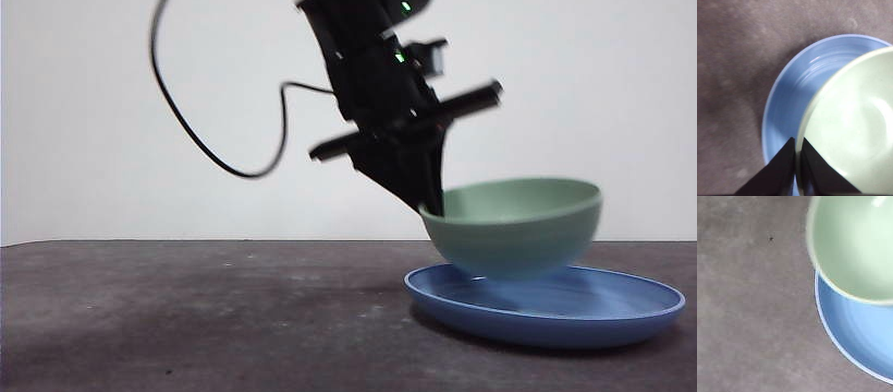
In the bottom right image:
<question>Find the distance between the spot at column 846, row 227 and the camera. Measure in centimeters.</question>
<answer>35 cm</answer>
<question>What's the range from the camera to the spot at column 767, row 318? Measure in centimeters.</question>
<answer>41 cm</answer>
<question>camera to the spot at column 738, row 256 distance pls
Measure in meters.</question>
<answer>0.45 m</answer>
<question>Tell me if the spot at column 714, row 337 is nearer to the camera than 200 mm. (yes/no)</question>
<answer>No</answer>
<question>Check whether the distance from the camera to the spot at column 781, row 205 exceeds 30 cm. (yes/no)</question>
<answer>Yes</answer>
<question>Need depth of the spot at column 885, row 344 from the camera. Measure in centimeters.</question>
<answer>35 cm</answer>
